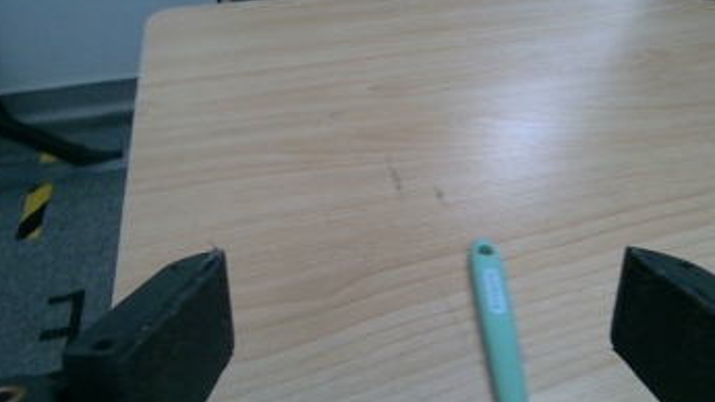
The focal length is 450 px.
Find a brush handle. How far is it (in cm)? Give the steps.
Location: (500, 353)
Opposite edges: (488, 370), (522, 364)
Size in the image = sqrt((522 - 488)**2 + (370 - 364)**2) = 35 px
Actual size ~ 1.4 cm
Depth = focal length * actual size / size in the image = 450 * 1.4 / 35 = 18.0 cm
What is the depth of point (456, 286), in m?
0.21
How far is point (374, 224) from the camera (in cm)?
23.7
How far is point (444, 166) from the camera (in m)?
0.27
